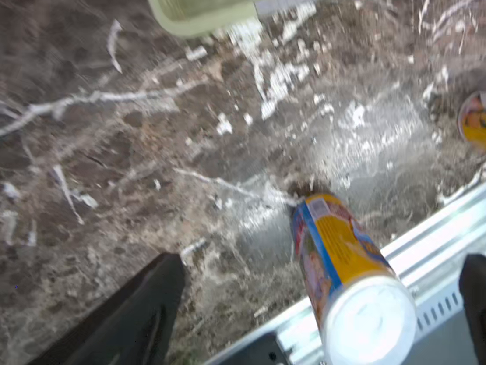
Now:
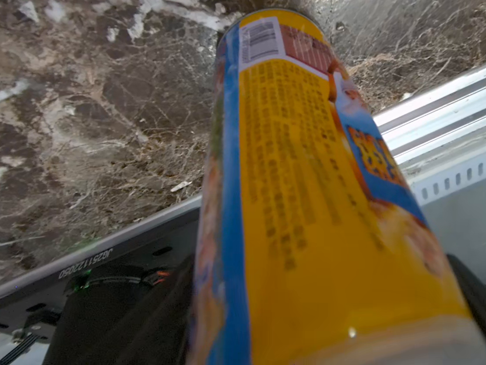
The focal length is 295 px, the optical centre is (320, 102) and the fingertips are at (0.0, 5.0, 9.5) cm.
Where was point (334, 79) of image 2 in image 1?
[351, 221]
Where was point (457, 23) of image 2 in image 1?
[409, 191]
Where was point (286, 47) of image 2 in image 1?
[330, 209]
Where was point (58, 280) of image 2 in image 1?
out of view
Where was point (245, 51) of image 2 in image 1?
[313, 213]
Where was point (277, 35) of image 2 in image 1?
[325, 205]
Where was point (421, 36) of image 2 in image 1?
[393, 200]
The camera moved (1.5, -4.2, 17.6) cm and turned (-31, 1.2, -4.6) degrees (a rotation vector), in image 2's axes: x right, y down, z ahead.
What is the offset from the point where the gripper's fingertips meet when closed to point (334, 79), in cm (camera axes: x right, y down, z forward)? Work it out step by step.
In image 1: (351, 221)
Lens distortion: small, but non-square pixels can throw off triangulation
Estimated depth ≈ 11.2 cm
Right of the camera = (x − centre x) × depth / focal length = (334 − 320) × 11.2 / 295 = 0.5 cm
Down from the camera = (y − centre y) × depth / focal length = (79 − 102) × 11.2 / 295 = -0.9 cm
Offset = (right, down, depth) − fingertips = (0.5, -0.9, 11.2) − (0.0, 5.0, 9.5) = (0.5, -5.9, 1.7) cm
Would the fingertips close on that exact spot? no
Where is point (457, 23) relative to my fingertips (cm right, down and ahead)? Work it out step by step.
In image 1: (409, 191)
Lens distortion: small
With the camera's turn undone = (409, 191) rotated by (31, -1.2, 4.6) degrees = (400, 34)
Disparity in x = 400 − 457 = -57 px
Pixels from centre = 400 − 320 = 80 px
Depth = (focal length × move right − pixels from centre × move ahead) / disparity = (295 × 1.5 − 80 × 17.6) / (-57) = (442.5 − 1408) / (-57) = -965.5 / (-57) = 16.9 cm
Right of the camera ≈ 7.9 cm
Down from the camera ≈ -4.3 cm
Offset = (right, down, depth) − fingertips = (7.9, -4.3, 16.9) − (0.0, 5.0, 9.5) = (7.9, -9.3, 7.4) cm
Would the fingertips close on that exact spot? no
